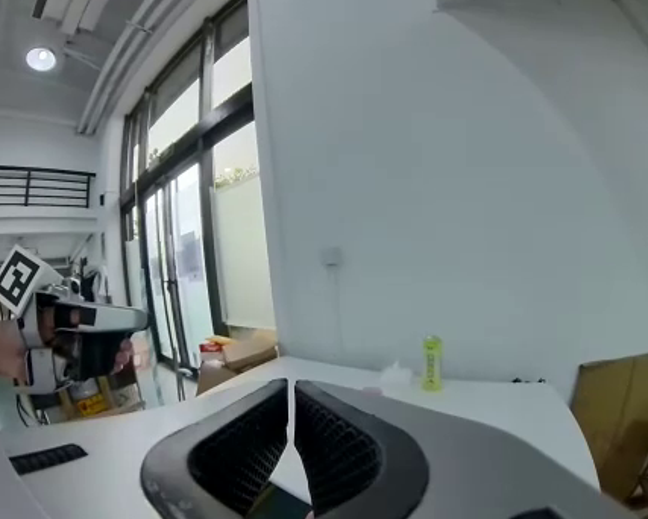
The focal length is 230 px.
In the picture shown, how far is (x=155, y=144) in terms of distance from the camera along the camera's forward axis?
2.283 metres

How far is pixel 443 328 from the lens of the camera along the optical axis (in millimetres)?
832

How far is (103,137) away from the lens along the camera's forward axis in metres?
2.638

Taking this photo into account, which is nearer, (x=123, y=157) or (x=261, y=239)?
(x=261, y=239)

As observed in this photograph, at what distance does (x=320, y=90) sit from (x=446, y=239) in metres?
0.917

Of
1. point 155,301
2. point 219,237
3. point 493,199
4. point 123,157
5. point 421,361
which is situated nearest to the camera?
point 493,199

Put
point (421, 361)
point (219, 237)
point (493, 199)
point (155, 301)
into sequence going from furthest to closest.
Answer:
point (155, 301) → point (219, 237) → point (421, 361) → point (493, 199)

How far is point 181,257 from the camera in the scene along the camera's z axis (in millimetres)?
1955

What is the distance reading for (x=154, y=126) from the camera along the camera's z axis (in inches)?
92.54

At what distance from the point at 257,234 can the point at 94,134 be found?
4.490 metres

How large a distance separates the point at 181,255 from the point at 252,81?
1636 millimetres

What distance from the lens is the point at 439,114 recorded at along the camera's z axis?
80.9 centimetres

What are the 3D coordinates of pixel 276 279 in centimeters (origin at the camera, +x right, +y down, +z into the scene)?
(-23.9, 10.5, 114.8)

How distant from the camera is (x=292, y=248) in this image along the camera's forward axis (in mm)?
1112

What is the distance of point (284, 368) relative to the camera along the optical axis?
3.138ft

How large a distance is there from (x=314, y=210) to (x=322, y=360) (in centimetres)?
71.9

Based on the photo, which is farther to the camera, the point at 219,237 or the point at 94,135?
the point at 94,135

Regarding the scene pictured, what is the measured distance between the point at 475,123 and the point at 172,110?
3.028 metres

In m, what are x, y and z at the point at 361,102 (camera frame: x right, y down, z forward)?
(0.187, -0.710, 0.935)

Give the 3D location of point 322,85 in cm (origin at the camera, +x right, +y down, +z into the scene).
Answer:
(1.4, -87.6, 100.8)

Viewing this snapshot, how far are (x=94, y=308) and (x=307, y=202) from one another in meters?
0.972

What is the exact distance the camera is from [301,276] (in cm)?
109.4

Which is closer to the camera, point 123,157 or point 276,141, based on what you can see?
point 276,141
